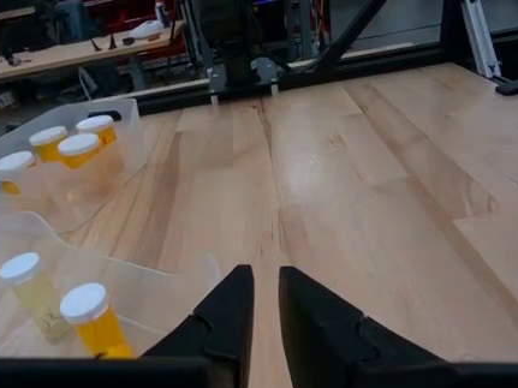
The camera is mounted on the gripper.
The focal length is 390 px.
- With pixel x increasing to the right, is the image centre's x minus the bottle seen at (21,272)'s x-coordinate negative or positive?
- positive
- As a diptych made by cutting this image in two, which panel shows the bottle seen at (21,272), left or right?
- left
- Which image half, left or right, should the arm drop a lid in so it is on the other side from the white cap seen at (84,300)?
- right
